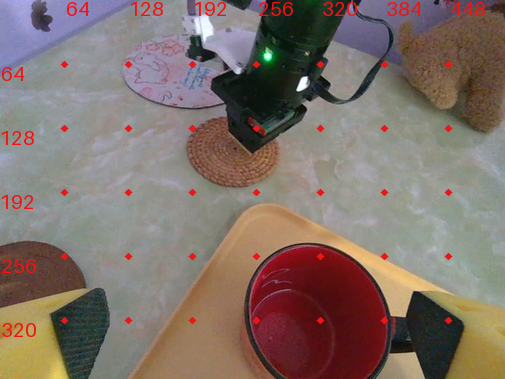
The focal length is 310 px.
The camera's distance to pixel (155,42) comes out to 472mm.
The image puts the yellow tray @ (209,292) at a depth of 266mm.
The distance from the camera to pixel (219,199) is 325mm.
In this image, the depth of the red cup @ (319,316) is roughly 257mm.
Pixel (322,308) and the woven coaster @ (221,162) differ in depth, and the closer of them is pixel (322,308).
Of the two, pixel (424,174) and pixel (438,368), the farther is pixel (424,174).
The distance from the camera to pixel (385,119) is 429mm.
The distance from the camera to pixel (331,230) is 319mm.
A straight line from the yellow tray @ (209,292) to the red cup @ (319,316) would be 95mm long.
